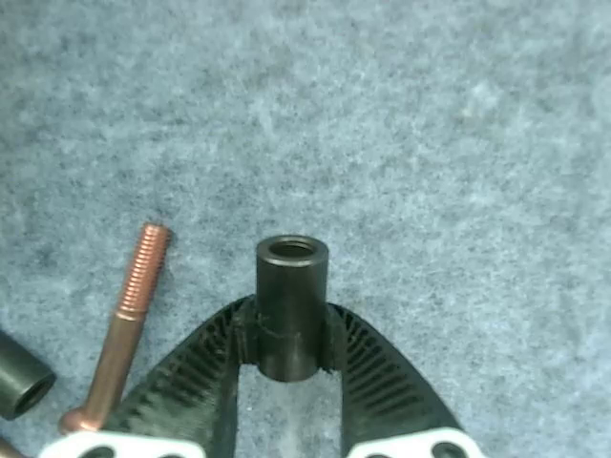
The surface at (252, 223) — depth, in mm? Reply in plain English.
In this image, the depth of the surface at (252, 223) is roughly 135 millimetres.

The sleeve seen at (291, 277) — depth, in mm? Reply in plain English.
In this image, the depth of the sleeve seen at (291, 277) is roughly 102 millimetres.

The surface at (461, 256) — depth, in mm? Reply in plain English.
In this image, the depth of the surface at (461, 256) is roughly 129 millimetres.

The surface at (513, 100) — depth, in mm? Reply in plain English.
In this image, the depth of the surface at (513, 100) is roughly 125 millimetres.

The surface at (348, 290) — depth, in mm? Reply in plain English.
In this image, the depth of the surface at (348, 290) is roughly 133 millimetres.

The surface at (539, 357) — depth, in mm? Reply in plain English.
In this image, the depth of the surface at (539, 357) is roughly 129 millimetres.

